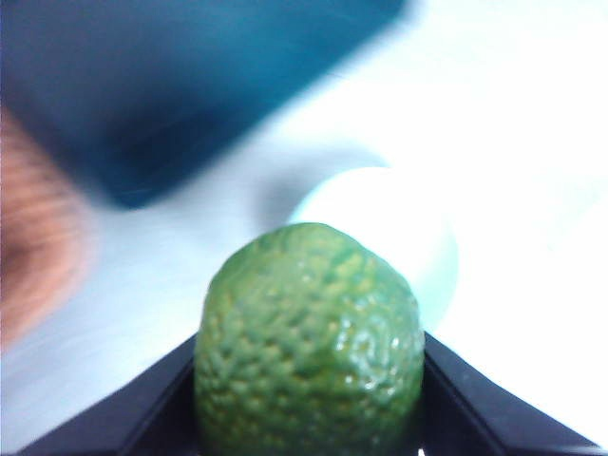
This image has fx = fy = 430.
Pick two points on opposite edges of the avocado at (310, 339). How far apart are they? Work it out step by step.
True size ~ 4.8 cm
Edge pixels: (197, 339), (424, 339)
Size in pixels = 424 - 197 = 227 px
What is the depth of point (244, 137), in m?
0.30
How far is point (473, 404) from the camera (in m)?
0.08
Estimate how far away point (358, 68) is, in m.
0.33
